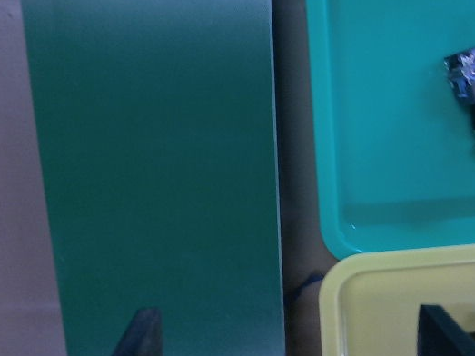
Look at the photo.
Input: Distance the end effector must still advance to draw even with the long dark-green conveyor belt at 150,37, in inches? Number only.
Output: 4.1
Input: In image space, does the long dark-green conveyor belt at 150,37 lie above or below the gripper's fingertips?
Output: above
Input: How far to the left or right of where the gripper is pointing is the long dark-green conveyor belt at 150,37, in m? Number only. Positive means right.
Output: -0.076
